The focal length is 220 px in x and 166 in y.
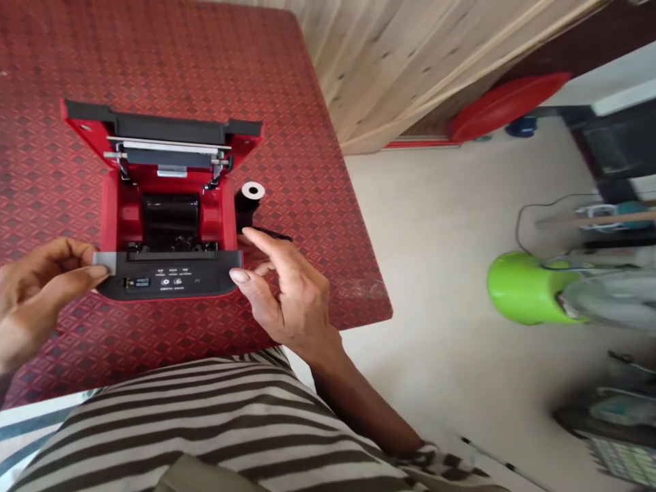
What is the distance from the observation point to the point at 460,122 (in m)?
1.828

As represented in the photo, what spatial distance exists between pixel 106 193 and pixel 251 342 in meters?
0.287

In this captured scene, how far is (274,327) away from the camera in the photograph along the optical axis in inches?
7.43

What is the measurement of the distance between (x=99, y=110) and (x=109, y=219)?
0.100 metres

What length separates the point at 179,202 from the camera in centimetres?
18.6

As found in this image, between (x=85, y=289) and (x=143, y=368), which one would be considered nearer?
(x=85, y=289)

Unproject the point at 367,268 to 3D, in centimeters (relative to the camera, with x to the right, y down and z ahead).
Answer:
(5.5, 4.5, 41.1)

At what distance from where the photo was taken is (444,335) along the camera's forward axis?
1904mm

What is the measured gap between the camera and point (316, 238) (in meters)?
0.361

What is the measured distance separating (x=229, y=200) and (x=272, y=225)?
12.6 centimetres

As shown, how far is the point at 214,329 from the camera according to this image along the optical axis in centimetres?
24.8

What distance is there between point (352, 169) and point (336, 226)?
1230mm

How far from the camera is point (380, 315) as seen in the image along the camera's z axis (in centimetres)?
40.9

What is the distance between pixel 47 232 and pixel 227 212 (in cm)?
21.5

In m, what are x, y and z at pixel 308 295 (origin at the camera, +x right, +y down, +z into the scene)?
(-0.014, 0.051, 0.186)

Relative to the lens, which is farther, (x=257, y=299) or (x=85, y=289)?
(x=257, y=299)

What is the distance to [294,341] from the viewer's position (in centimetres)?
20.2

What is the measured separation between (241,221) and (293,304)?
157 mm

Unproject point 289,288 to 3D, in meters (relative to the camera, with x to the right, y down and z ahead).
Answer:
(-0.028, 0.045, 0.183)

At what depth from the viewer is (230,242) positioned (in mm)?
192
